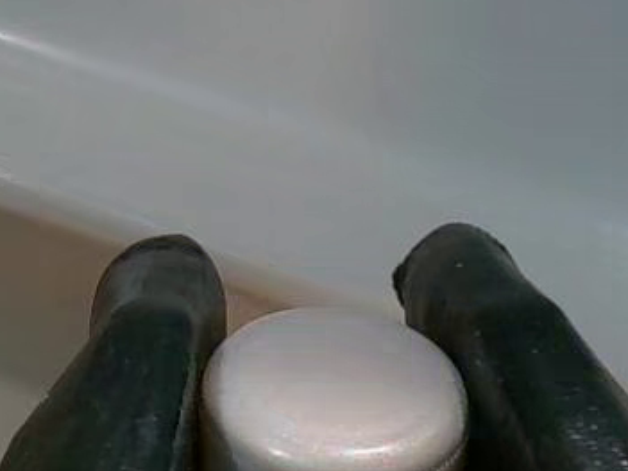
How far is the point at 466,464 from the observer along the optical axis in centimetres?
7.3

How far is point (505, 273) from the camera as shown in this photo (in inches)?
3.31

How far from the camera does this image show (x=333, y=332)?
0.080 metres

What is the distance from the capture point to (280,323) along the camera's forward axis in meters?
0.081

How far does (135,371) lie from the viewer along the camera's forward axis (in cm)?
6.7

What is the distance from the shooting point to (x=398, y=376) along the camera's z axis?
7.4 centimetres

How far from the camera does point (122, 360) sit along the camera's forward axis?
68mm
